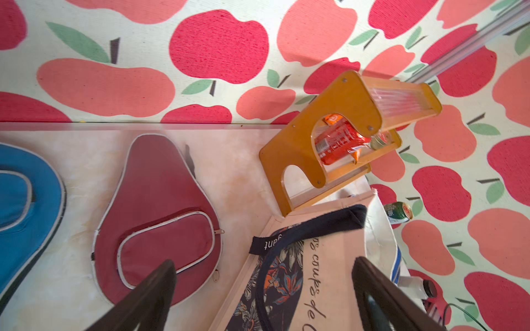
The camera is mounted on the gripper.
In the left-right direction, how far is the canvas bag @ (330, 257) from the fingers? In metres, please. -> Approximately 0.095 m right.
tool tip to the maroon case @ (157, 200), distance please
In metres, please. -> 0.299 m away.
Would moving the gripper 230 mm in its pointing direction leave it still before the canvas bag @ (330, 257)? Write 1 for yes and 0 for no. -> 0
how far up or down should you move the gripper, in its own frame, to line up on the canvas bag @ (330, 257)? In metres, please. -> Move the gripper 0.140 m down.
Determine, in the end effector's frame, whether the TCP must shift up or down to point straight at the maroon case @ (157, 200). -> You'd move down.
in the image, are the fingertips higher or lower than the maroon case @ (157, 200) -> In the image, the fingertips appear lower than the maroon case @ (157, 200).
